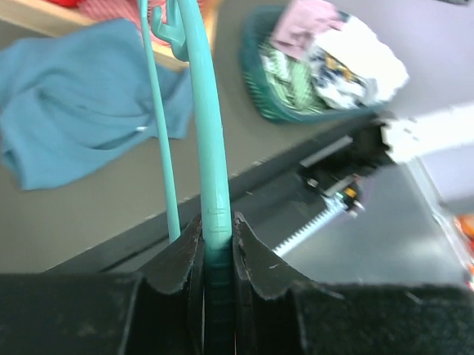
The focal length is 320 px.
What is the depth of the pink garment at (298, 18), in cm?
70.2
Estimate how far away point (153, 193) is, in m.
0.511
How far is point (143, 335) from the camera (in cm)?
4.5
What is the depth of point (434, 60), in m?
0.725
